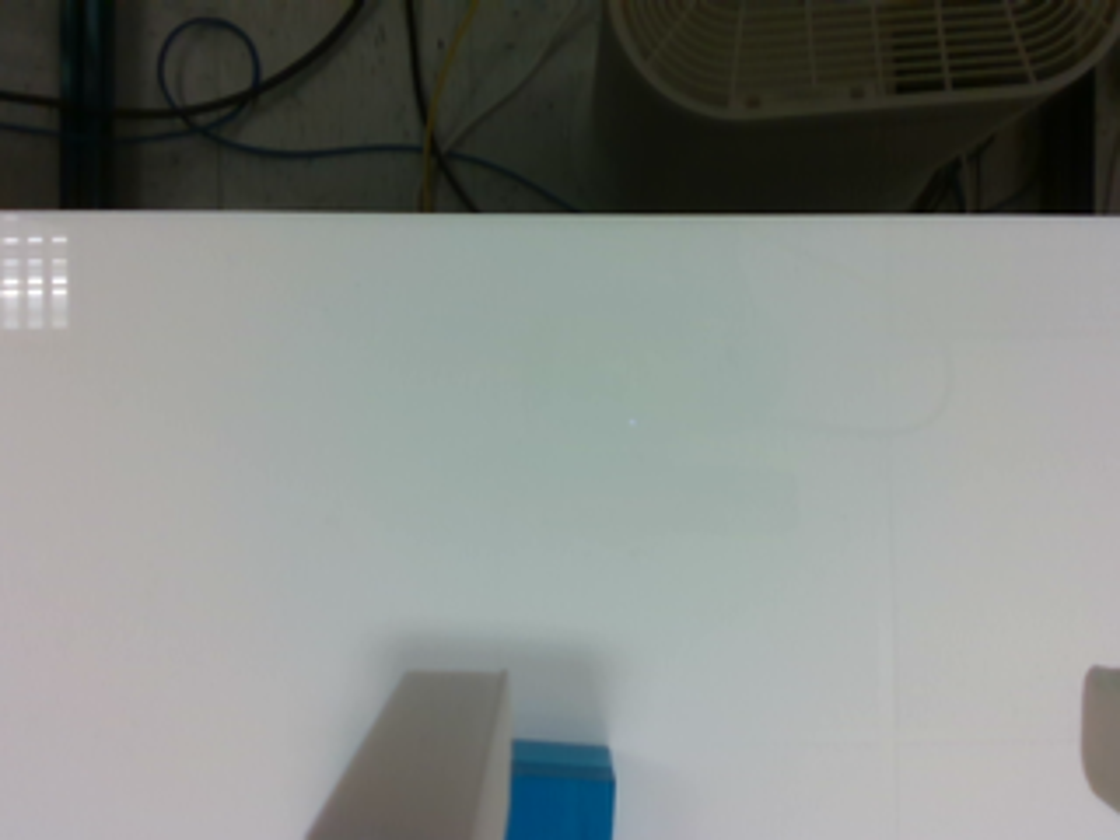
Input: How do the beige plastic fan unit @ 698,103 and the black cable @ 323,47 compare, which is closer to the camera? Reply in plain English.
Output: The beige plastic fan unit, I think.
